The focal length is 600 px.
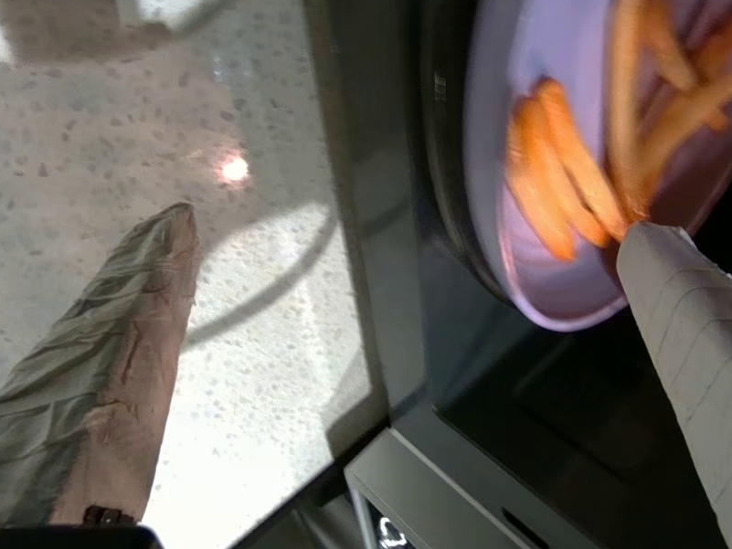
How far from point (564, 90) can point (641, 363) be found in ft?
0.474

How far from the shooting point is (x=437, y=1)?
0.125m

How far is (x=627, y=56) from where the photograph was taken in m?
0.179

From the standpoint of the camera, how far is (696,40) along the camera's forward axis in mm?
212

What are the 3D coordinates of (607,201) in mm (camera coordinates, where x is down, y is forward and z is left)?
(-24, 199, -80)

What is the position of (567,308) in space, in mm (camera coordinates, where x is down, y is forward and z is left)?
(11, 197, -66)

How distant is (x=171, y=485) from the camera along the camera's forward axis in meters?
0.244

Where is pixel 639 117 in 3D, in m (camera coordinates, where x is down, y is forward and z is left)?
(-0.053, 0.202, -0.092)

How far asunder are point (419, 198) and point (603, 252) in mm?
82

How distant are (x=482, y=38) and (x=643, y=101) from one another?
10.2cm

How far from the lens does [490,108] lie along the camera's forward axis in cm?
13.4

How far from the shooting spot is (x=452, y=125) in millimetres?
141

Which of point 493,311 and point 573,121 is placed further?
point 493,311

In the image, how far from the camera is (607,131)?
0.201 m

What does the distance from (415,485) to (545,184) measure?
0.510 ft

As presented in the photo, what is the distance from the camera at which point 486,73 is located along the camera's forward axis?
130 millimetres

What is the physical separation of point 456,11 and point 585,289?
4.65 inches

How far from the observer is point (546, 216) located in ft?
0.628

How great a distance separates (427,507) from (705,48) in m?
0.213
